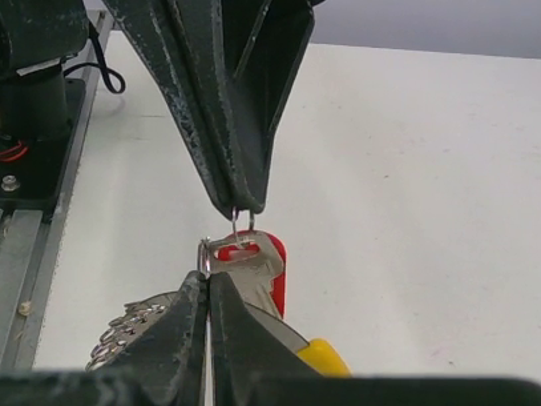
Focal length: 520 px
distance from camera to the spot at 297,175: 46.3 cm.
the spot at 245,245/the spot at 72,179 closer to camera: The spot at 245,245.
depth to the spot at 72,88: 51.0 cm.
